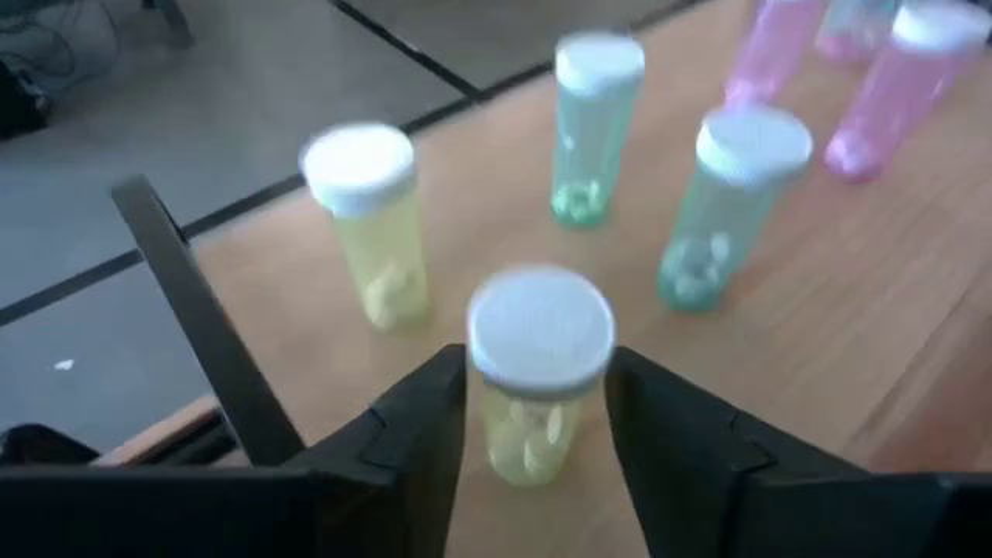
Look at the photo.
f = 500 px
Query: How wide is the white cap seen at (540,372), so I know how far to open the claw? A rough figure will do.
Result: 26 mm.
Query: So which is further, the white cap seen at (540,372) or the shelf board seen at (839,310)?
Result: The shelf board.
